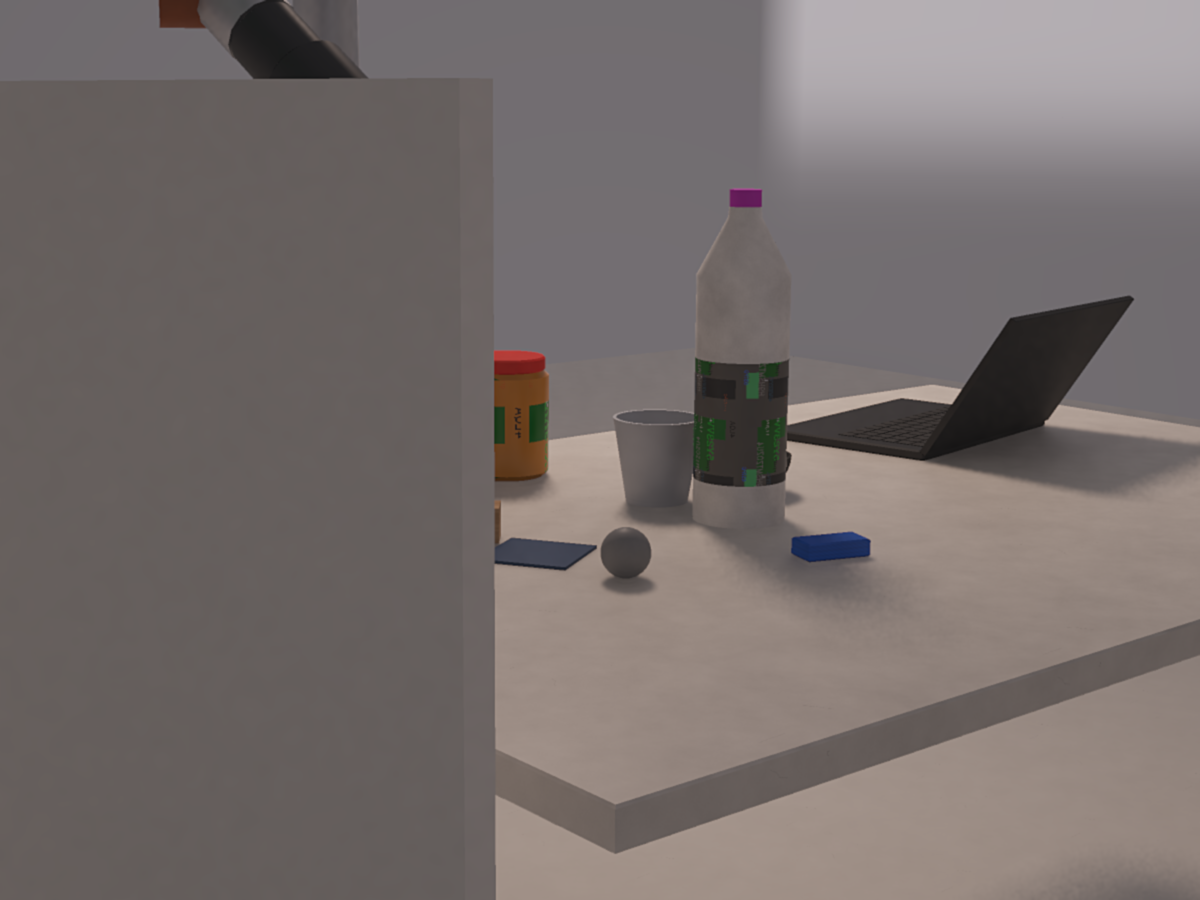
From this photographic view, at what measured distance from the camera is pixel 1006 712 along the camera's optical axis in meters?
1.243

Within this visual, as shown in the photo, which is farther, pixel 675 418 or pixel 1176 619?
pixel 675 418

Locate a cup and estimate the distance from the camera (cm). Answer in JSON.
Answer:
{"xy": [655, 456], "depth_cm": 174.0}

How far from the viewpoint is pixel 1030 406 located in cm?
213.2

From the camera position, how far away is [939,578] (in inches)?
59.22

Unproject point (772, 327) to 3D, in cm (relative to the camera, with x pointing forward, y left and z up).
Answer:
(164.4, -15.8, 11.2)

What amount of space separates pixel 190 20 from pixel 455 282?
0.561 meters

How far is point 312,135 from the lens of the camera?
38.09 inches

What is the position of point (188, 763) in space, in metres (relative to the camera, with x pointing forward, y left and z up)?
(1.176, 0.269, -0.205)

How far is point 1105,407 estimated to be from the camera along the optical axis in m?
6.468

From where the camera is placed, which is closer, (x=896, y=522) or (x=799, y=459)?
(x=896, y=522)

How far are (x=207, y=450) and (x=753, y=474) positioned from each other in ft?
2.226

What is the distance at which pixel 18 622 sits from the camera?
4.517 ft

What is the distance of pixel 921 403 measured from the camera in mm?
2302

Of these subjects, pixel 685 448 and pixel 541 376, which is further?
pixel 541 376

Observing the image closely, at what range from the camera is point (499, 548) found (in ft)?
5.183

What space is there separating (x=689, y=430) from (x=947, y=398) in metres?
0.776

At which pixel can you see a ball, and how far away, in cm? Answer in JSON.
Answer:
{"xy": [625, 552], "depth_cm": 147.3}

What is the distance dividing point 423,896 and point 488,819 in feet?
0.220
